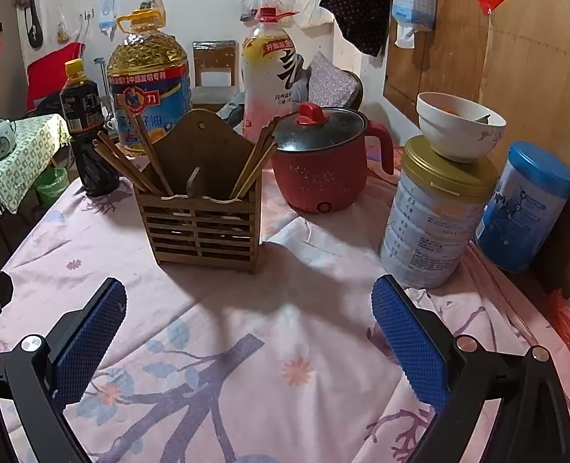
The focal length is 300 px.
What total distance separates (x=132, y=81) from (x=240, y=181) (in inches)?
13.37

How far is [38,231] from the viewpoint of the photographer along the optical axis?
1.317 feet

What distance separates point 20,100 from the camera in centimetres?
185.4

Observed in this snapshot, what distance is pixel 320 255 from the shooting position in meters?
0.429

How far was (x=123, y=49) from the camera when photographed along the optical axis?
0.433m

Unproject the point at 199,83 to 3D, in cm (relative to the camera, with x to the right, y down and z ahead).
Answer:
(-71.0, -124.1, 226.9)

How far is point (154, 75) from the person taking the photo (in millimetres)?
451

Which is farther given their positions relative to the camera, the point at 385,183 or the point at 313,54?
the point at 313,54

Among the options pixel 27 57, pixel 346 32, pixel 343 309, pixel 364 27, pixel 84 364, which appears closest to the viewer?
pixel 84 364

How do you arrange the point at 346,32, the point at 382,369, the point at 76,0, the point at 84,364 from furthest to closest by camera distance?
the point at 76,0
the point at 346,32
the point at 382,369
the point at 84,364

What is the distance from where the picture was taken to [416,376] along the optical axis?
83 mm

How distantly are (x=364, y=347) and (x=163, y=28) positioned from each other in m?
2.636

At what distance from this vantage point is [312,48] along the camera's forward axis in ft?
6.988

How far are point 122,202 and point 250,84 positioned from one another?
0.321 meters

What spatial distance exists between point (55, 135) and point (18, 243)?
732 millimetres

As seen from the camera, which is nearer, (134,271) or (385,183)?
(134,271)

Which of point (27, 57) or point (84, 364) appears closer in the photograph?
point (84, 364)

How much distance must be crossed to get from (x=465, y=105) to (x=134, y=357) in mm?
507

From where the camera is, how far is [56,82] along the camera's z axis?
1.807 metres

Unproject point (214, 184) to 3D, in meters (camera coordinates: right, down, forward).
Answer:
(-0.086, -0.057, 0.363)

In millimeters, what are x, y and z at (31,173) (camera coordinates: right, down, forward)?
(-1431, -286, 1252)

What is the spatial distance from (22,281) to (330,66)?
120.8 centimetres

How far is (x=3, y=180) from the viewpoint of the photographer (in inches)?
40.18
